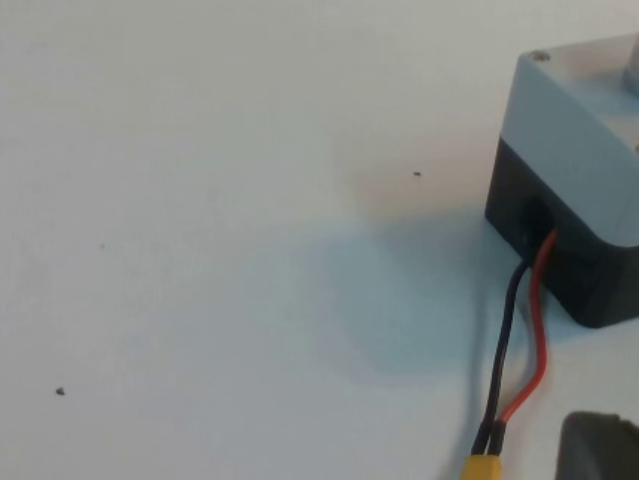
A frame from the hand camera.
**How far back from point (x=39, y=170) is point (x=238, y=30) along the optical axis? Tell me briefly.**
Measured from the camera, point (x=238, y=30) sits behind point (x=39, y=170) by 93 millimetres.

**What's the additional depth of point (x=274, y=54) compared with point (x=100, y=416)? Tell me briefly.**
The camera's distance to point (x=274, y=54) is greater than its distance to point (x=100, y=416) by 174 millimetres.

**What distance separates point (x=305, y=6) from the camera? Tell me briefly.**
The depth of point (x=305, y=6) is 486 millimetres.

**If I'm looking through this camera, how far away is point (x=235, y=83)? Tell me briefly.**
From the lens, point (x=235, y=83) is about 426 millimetres away.

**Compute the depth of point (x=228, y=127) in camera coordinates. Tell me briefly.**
In this image, the depth of point (x=228, y=127) is roughly 398 millimetres.

